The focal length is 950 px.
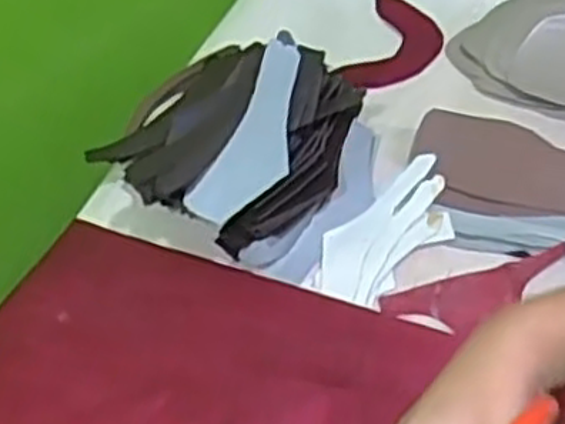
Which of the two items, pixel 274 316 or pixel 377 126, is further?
pixel 377 126

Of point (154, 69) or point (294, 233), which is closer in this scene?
point (294, 233)

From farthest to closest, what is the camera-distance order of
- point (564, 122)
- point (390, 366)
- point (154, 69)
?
point (154, 69) → point (564, 122) → point (390, 366)

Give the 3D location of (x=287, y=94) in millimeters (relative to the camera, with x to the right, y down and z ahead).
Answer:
(4, -90, 729)

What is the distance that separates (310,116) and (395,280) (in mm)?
145

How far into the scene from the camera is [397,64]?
0.86m

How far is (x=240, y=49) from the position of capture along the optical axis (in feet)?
2.91

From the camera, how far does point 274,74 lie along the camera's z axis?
2.409ft

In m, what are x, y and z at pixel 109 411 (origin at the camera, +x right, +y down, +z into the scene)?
(-0.116, 0.135, 0.681)

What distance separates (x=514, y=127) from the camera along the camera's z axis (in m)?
0.77

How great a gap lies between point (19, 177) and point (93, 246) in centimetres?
44.7

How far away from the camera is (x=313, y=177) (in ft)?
2.33

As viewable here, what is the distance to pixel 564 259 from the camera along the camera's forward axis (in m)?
0.68

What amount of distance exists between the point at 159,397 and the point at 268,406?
0.269ft

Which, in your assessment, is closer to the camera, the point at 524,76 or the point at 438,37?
the point at 524,76

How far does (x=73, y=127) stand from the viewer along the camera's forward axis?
3.927 feet

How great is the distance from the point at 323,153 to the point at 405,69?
7.58 inches

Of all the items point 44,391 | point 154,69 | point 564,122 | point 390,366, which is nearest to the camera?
point 390,366

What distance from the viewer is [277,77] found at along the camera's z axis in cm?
73.5

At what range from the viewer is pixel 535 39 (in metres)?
0.79

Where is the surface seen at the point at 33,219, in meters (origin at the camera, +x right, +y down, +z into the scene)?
(-0.301, 0.007, 1.227)

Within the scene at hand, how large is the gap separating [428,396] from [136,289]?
374 millimetres

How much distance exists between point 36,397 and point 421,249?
0.29 meters
